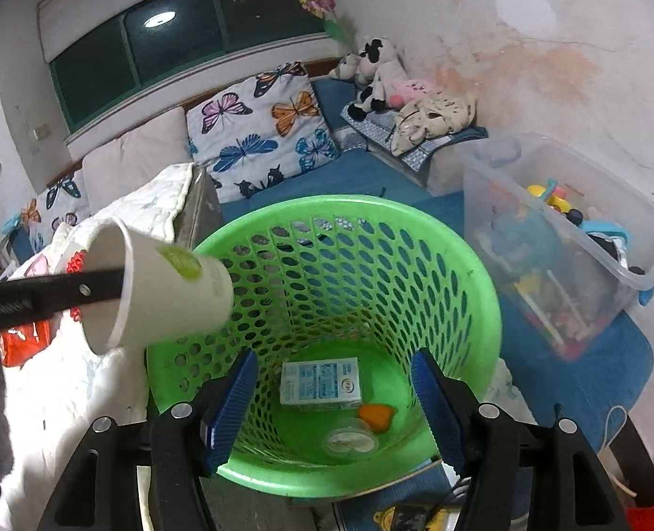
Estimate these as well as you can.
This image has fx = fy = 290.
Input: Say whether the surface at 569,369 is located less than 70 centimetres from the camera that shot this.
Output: yep
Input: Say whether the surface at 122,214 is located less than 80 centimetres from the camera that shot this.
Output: yep
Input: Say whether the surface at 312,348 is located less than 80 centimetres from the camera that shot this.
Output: yep
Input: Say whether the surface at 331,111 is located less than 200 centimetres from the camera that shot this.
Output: yep
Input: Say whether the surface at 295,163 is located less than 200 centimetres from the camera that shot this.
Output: yep
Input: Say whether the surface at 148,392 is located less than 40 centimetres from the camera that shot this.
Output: yep
